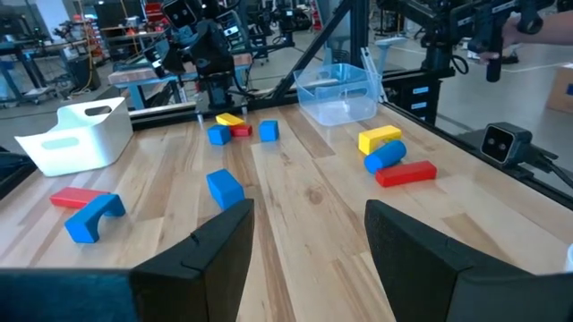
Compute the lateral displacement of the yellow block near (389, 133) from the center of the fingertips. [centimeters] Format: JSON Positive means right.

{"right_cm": 14.8}

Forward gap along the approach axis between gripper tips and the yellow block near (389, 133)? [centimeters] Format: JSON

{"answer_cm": 35.2}

